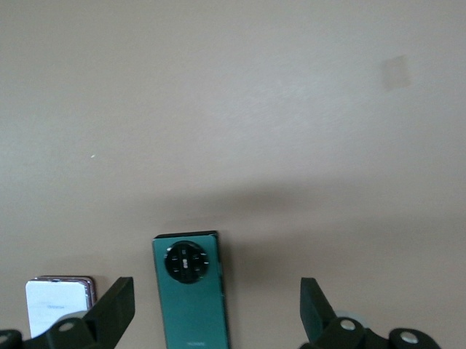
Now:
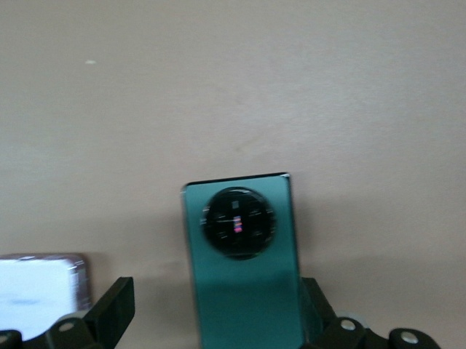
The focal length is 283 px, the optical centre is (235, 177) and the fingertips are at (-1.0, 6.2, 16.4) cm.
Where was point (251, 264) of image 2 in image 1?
[194, 287]
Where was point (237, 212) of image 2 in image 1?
[185, 256]
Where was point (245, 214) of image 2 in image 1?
[189, 258]
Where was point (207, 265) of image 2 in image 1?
[168, 286]
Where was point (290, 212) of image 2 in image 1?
[217, 257]
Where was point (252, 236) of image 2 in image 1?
[193, 271]
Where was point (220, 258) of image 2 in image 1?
[175, 282]
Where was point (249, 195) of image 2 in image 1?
[192, 246]
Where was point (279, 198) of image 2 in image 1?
[210, 248]
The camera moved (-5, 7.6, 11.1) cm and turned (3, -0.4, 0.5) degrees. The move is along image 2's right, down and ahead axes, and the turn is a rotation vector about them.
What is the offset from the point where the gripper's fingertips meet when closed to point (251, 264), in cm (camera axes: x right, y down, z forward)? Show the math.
Match in image 1: (194, 287)
Lens distortion: small
With the camera's turn undone = (194, 287) rotated by (-3, 0.4, -0.5) degrees = (196, 305)
Parallax in x = 196 - 251 = -55 px
Pixels from centre = 196 - 235 = -39 px
Depth = (focal length * move right - pixels from centre * move ahead) / parallax = (283 * (-5) - (-39) * 11.1) / (-55) = (-1415 - (-432.9)) / (-55) = -982.1 / (-55) = 17.9 cm
Right of the camera = (x - centre x) * depth / focal length = (251 - 235) * 17.9 / 283 = 1.0 cm
Down from the camera = (y - centre y) * depth / focal length = (264 - 177) * 17.9 / 283 = 5.5 cm
From the fingertips = (right, down, depth) - fingertips = (1.0, 5.5, 17.9) - (-1.0, 6.2, 16.4) = (2.0, -0.7, 1.5) cm
Between the fingers? no
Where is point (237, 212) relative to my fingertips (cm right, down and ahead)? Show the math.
Match in image 1: (185, 256)
Lens distortion: small
With the camera's turn undone = (185, 256) rotated by (-3, 0.4, -0.5) degrees = (187, 273)
Parallax in y = 273 - 212 = 61 px
Pixels from centre = 273 - 177 = 96 px
Depth = (focal length * move down - pixels from centre * move ahead) / parallax = (283 * 7.6 - 96 * 11.1) / 61 = (2150.8 - 1065.6) / 61 = 1085.2 / 61 = 17.8 cm
Right of the camera = (x - centre x) * depth / focal length = (237 - 235) * 17.8 / 283 = 0.1 cm
Down from the camera = (y - centre y) * depth / focal length = (212 - 177) * 17.8 / 283 = 2.2 cm
From the fingertips = (right, down, depth) - fingertips = (0.1, 2.2, 17.8) - (-1.0, 6.2, 16.4) = (1.1, -4.0, 1.4) cm
Between the fingers? no
